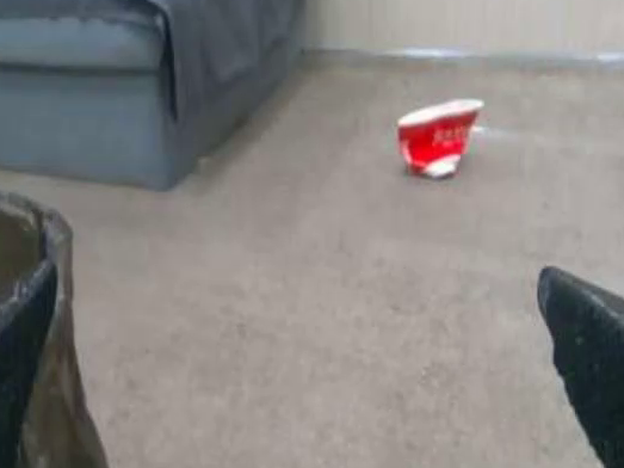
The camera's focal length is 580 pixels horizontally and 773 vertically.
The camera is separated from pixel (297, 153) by 114.5cm.
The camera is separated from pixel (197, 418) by 61.1cm.
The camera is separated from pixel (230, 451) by 57.4cm.
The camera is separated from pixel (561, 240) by 87.5cm.
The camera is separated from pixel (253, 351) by 69.8cm.
